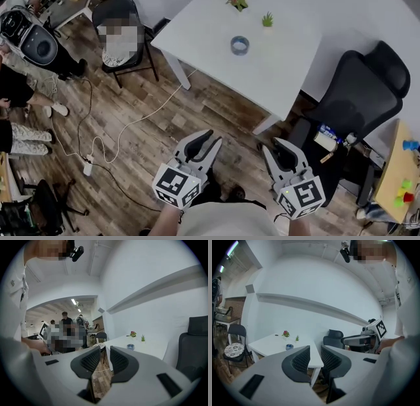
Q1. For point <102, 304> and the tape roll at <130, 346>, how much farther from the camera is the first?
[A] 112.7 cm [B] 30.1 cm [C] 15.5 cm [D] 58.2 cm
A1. [A]

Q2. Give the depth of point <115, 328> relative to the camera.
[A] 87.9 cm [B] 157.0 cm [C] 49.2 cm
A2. [B]

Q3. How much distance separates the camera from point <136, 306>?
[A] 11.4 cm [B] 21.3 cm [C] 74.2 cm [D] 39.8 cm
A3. [C]

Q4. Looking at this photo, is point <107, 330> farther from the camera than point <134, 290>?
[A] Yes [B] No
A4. [A]

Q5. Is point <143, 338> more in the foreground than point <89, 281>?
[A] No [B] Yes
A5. [B]

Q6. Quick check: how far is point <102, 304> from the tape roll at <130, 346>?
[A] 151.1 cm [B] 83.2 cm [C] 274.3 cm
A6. [A]

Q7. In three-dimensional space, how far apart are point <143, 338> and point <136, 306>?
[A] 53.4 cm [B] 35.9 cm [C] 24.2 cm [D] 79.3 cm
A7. [A]

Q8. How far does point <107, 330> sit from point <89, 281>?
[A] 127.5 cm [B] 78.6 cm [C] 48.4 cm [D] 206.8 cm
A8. [D]

